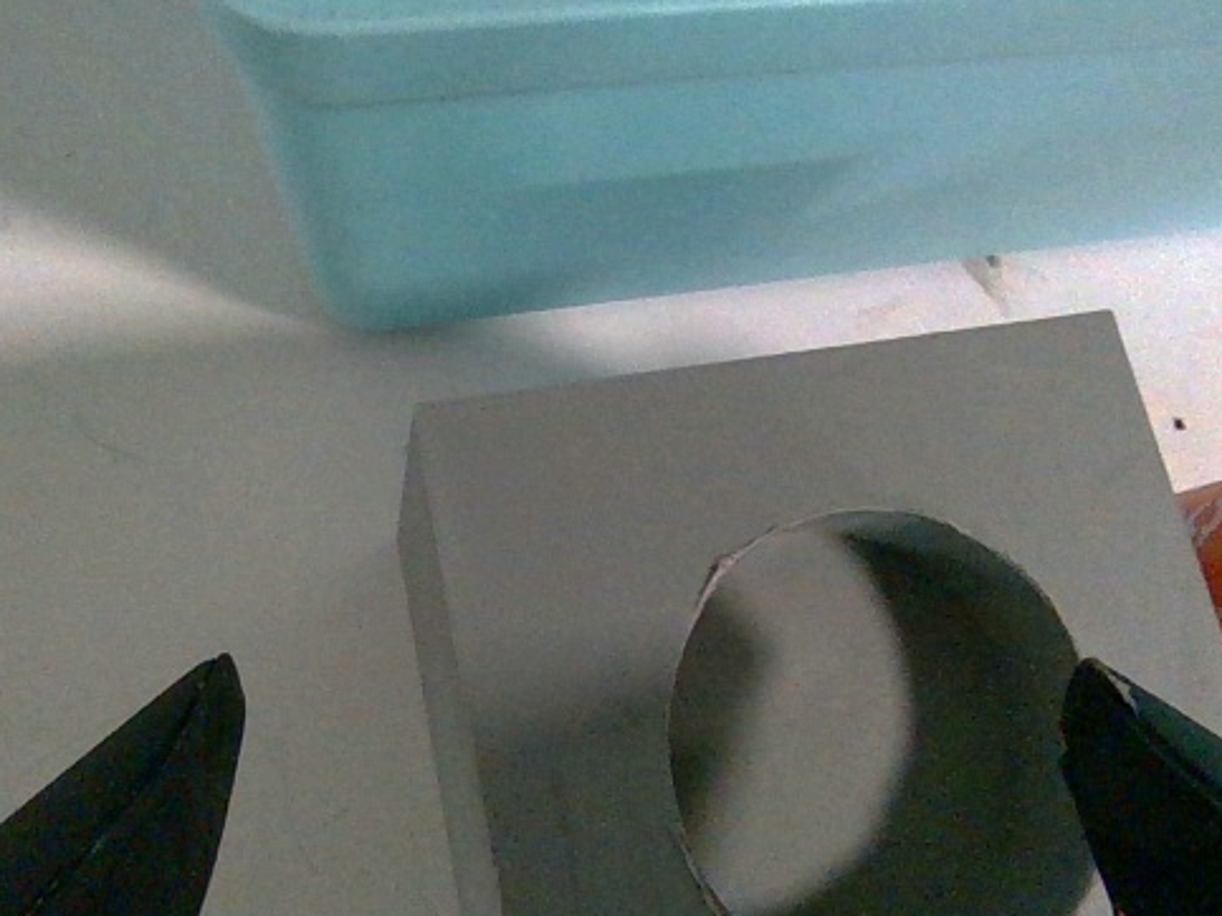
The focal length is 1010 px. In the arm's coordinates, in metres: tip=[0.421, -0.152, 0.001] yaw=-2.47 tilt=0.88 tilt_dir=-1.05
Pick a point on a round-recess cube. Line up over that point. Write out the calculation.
Round-recess cube: at (542, 570)
Going straight down, the gripper lands at: (627, 671)
Gap right in the picture ≈ -0.008 m
Gap up in the picture ≈ 0.010 m
Picture right, in the arm's axes = (cos(yaw), sin(yaw)) = (cos(-2.47), sin(-2.47)) = (-0.783, -0.622)
Picture up, in the arm's axes = (-sin(yaw), cos(yaw)) = (0.622, -0.783)
Move = gap right × picture right + gap up × picture up = -0.008 × (-0.783, -0.622) + 0.010 × (0.622, -0.783) = (0.012, -0.003) m
New position = tip + move = (0.421, -0.152) + (0.012, -0.003) = (0.433, -0.155) m
Distance to move = √(0.012² + (-0.003)²) = 0.012 m
Lined up before the move (within 0.02 m)? 0.012 < 0.02, so yes
